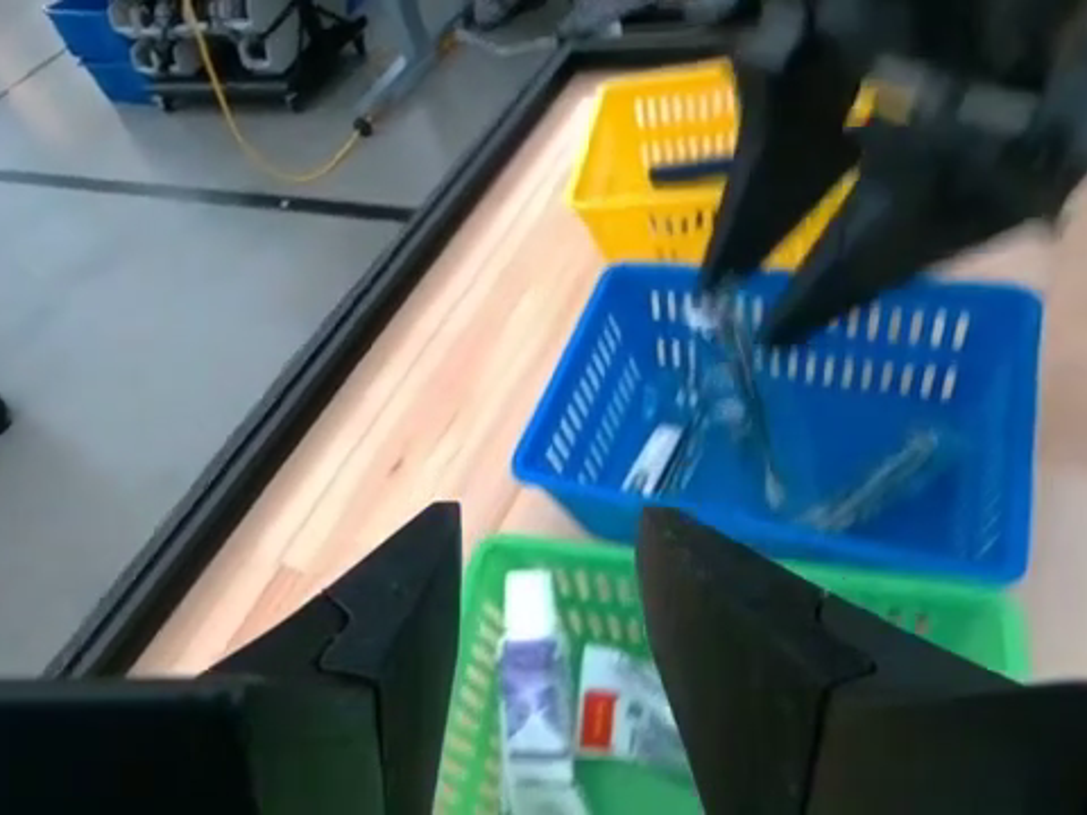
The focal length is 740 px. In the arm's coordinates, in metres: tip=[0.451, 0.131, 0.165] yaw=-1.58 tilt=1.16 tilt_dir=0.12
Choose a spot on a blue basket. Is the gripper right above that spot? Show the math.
Blue basket: at (990, 340)
Going straight down, the gripper lands: below the image
Gap right in the image ≈ 0.138 m
Gap up in the image ≈ 0.131 m
Image right, in the arm's axes = (cos(yaw), sin(yaw)) = (cos(-1.58), sin(-1.58)) = (-0.009, -1.000)
Image up, in the arm's axes = (-sin(yaw), cos(yaw)) = (1.000, -0.009)
Move = gap right × image right + gap up × image up = 0.138 × (-0.009, -1.000) + 0.131 × (1.000, -0.009) = (0.130, -0.139) m
Goal = tip + move = (0.451, 0.131) + (0.130, -0.139) = (0.581, -0.008) m
Length of the move = √(0.130² + (-0.139)²) = 0.190 m
Lined up (within 0.02 m)? 0.190 ≥ 0.02, so no
